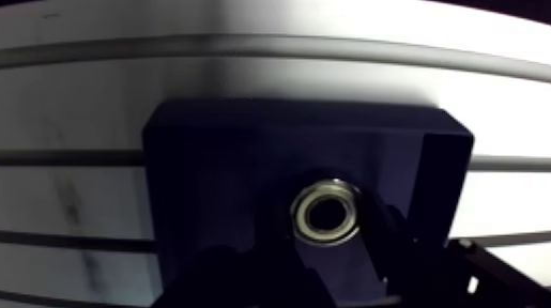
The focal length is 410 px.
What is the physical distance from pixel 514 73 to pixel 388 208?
9.3 cm

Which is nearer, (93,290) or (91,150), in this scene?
(91,150)

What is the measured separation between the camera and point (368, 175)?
0.180 meters

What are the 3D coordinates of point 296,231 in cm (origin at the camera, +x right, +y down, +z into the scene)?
(1.0, 3.4, 17.9)

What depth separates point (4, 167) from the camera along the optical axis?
0.174 m

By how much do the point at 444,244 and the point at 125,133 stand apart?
14.9 cm

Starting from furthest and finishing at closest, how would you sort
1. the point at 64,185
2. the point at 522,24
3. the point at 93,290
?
the point at 93,290 > the point at 64,185 > the point at 522,24

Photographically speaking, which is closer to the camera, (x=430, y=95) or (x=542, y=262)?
(x=430, y=95)

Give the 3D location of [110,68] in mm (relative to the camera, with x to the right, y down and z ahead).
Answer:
(-68, -36, 159)

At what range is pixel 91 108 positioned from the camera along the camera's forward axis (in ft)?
0.543

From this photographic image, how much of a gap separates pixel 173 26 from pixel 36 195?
0.365 ft

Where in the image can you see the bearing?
(327, 212)

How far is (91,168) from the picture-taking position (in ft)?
0.583

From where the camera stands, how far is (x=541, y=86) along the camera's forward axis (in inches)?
6.76

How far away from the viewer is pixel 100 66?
0.158 meters

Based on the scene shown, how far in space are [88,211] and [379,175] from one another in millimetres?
140

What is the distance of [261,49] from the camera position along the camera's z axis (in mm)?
166

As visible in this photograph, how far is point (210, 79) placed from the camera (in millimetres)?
164
